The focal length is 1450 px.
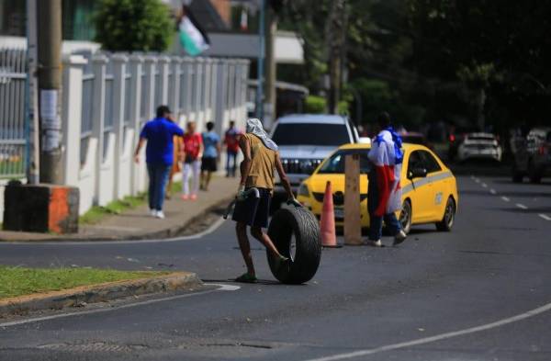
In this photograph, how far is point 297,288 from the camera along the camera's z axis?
47.7 ft

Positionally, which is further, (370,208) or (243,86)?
(243,86)

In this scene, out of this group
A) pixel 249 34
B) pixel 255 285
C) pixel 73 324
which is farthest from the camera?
pixel 249 34

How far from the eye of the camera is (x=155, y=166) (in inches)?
993

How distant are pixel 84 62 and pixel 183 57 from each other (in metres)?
16.6

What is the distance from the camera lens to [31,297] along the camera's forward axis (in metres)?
12.5

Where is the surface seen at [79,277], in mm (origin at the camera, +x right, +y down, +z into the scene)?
(-1888, 937, 13992)

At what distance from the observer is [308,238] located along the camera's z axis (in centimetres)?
1472

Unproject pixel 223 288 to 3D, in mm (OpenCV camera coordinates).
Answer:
(-517, 1081, 14492)

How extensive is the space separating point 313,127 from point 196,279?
1545cm

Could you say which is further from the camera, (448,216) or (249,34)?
(249,34)

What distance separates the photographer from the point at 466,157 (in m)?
65.3

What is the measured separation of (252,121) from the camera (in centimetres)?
1546

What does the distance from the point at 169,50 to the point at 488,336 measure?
179ft

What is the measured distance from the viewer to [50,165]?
2191cm

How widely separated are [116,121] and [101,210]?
423cm

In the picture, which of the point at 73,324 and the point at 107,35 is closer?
the point at 73,324

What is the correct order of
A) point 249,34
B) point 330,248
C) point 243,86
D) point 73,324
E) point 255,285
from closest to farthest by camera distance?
point 73,324
point 255,285
point 330,248
point 243,86
point 249,34

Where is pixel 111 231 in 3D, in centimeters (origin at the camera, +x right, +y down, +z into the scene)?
(-258, 80, 2288)

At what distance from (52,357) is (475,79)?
5645 centimetres

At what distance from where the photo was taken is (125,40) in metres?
55.5

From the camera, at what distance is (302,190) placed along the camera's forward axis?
23.5 meters

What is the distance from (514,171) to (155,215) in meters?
22.0
